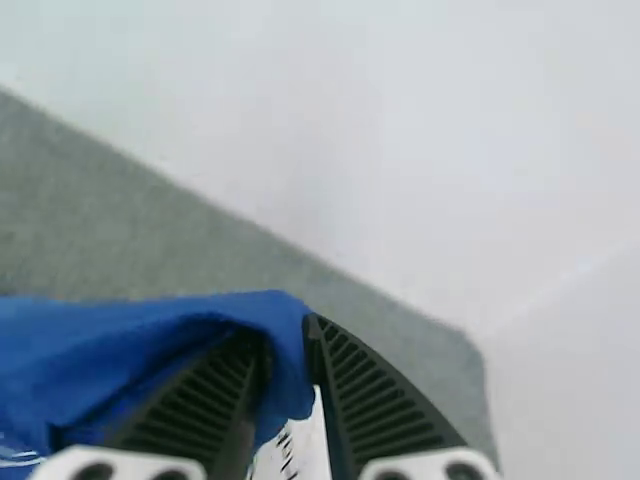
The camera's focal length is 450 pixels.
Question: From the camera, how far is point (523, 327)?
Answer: ~0.69 m

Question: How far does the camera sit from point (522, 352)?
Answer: ~0.67 m

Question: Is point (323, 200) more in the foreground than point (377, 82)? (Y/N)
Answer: N

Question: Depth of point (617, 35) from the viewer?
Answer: ~0.44 m

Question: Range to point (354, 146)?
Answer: ~0.53 m

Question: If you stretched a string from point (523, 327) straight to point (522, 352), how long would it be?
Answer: ~0.04 m

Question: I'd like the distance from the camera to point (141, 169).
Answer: ~0.55 m

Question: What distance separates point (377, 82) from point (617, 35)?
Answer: ~0.24 m

